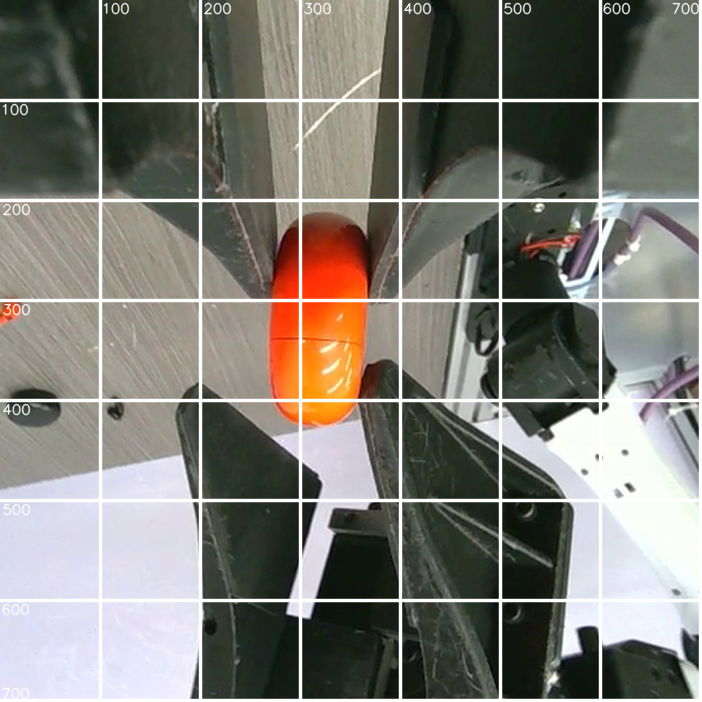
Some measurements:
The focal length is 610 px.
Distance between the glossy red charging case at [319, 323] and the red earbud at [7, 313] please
~42.3cm
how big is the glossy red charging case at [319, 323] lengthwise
~4.5cm
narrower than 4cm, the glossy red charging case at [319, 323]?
yes
